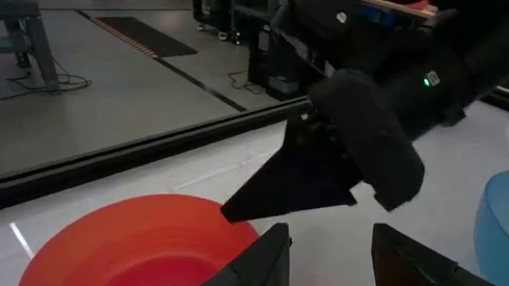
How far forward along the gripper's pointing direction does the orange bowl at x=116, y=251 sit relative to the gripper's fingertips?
approx. 8.6 cm

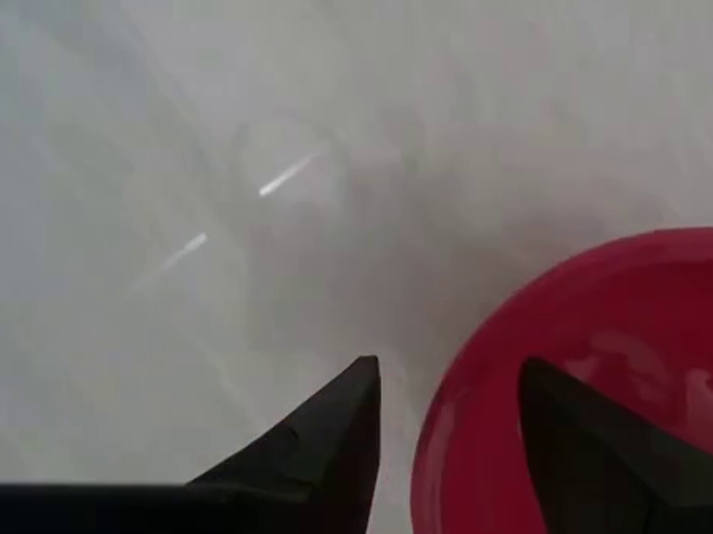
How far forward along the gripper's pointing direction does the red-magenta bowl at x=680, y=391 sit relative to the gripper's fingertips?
approx. 1.4 cm

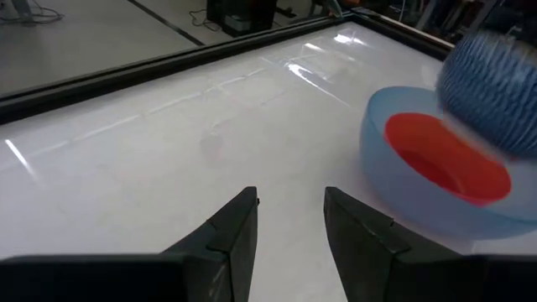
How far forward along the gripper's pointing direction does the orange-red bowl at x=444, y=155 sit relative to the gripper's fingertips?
approx. 17.7 cm

